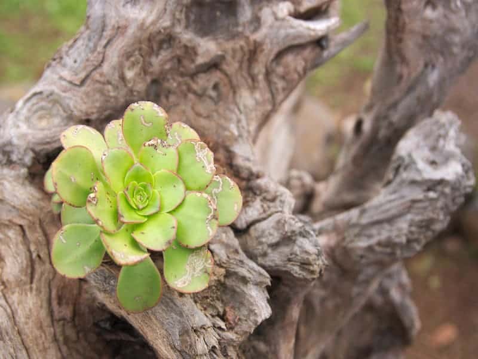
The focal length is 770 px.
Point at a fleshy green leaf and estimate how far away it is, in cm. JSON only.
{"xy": [74, 175], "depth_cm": 47.4}
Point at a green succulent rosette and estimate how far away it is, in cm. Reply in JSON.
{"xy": [139, 204], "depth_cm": 48.2}
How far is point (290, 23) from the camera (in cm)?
62.7
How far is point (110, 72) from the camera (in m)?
0.580
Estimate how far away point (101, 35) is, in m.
0.578
